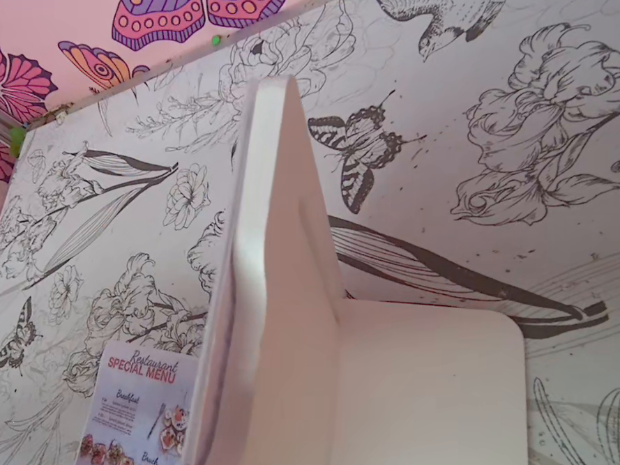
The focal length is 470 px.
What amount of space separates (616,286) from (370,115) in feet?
0.60

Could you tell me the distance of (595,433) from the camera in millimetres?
264

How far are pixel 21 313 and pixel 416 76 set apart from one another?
462mm

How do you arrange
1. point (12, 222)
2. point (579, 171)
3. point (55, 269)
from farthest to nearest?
point (12, 222), point (55, 269), point (579, 171)

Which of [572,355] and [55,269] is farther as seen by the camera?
[55,269]

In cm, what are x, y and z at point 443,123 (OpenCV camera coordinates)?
(8.4, -6.9, 36.2)

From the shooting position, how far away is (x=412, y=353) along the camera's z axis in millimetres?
305

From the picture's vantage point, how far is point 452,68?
377 millimetres

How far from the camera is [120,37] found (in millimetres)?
542

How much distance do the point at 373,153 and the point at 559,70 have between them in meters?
0.11

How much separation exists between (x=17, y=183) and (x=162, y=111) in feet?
0.91

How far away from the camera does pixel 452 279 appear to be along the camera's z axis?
0.32 metres

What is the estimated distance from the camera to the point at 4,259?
1.778ft

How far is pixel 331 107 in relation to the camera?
16.10 inches

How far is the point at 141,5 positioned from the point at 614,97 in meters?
0.43

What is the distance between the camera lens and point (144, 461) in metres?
0.35

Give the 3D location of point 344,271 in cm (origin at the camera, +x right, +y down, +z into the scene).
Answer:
(2.0, 2.6, 34.5)

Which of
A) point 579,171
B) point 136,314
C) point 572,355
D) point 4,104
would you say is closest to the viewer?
point 572,355

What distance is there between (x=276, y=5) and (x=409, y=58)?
7.21 inches

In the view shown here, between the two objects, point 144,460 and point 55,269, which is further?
point 55,269

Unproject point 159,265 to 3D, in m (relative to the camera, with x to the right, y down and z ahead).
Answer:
(-0.141, 0.028, 0.420)

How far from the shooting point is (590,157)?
316mm

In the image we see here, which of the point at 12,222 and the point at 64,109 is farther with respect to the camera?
the point at 64,109
